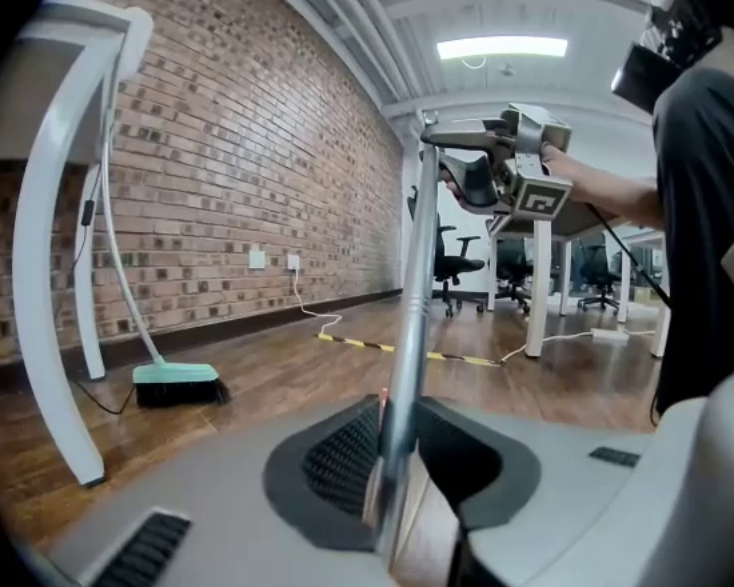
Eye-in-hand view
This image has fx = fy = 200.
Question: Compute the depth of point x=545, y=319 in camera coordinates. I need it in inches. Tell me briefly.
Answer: I'd estimate 22.3in.

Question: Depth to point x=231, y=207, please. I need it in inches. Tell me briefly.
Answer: Estimated at 32.5in.

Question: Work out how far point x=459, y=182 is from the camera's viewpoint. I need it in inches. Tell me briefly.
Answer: It's about 8.3in away.

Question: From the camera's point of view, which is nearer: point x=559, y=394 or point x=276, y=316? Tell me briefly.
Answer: Point x=559, y=394 is in front.

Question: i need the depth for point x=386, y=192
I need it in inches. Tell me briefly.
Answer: Close to 89.9in.

